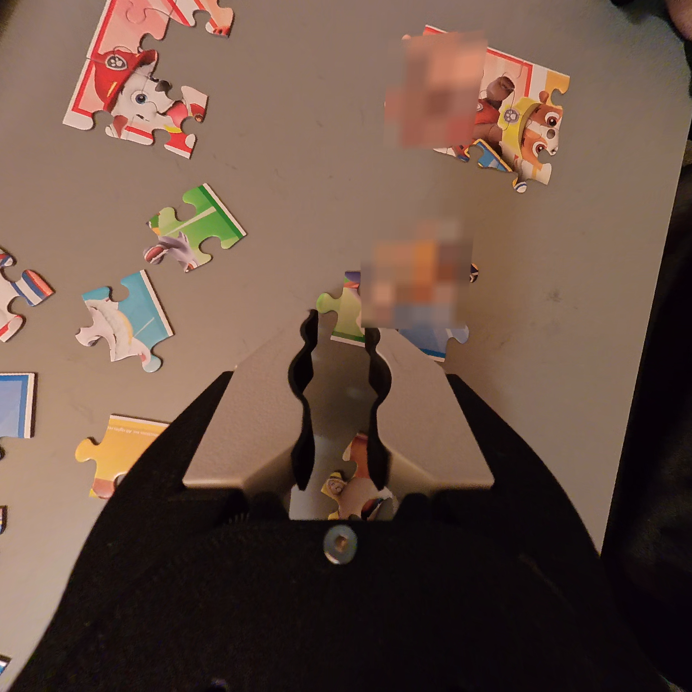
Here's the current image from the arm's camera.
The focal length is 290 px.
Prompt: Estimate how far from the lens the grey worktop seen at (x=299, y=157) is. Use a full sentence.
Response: The grey worktop seen at (x=299, y=157) sits 6.6 in from the camera.

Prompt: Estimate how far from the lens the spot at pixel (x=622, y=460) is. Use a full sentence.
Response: The spot at pixel (x=622, y=460) sits 7.2 in from the camera.

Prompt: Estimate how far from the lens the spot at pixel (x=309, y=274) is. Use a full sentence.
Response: The spot at pixel (x=309, y=274) sits 6.4 in from the camera.

